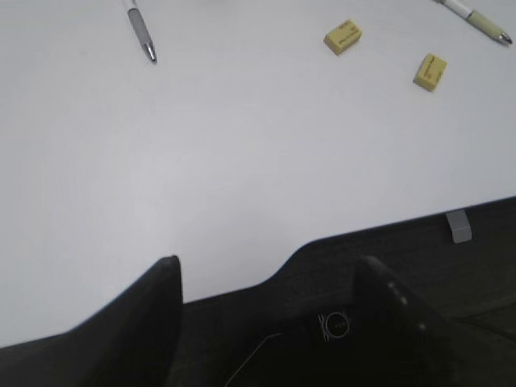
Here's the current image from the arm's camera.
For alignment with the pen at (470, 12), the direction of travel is right.
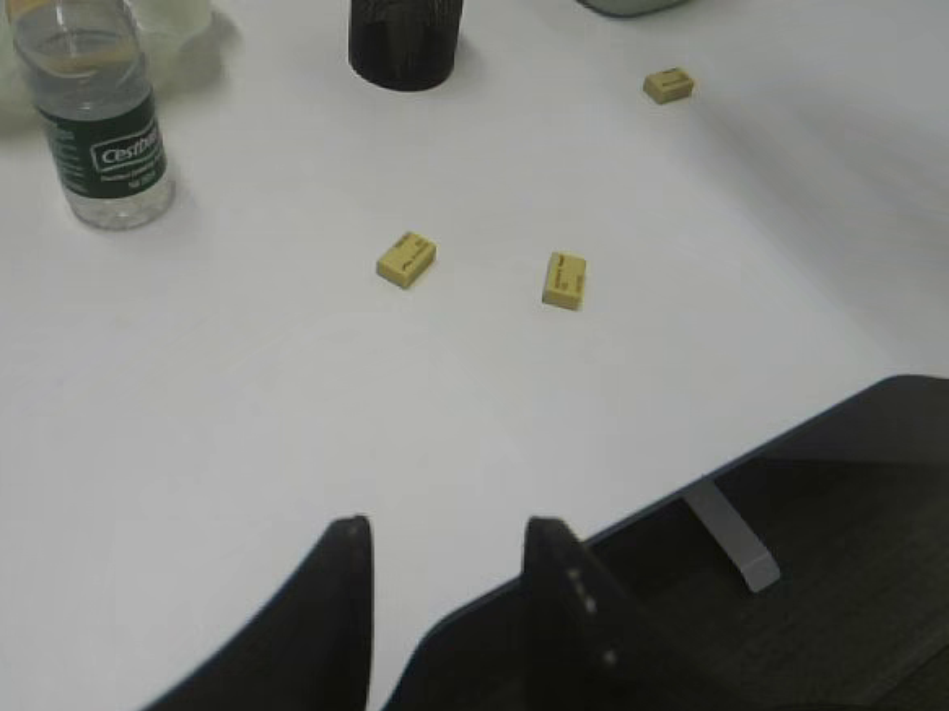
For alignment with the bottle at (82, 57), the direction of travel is left.
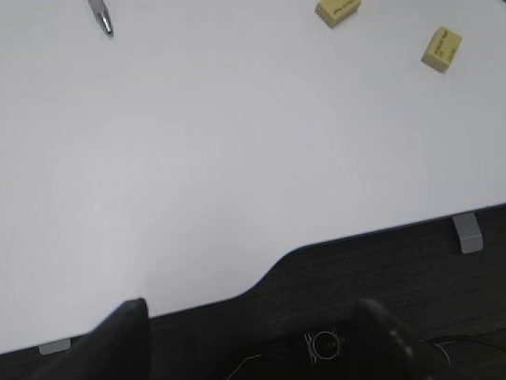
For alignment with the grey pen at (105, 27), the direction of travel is left.
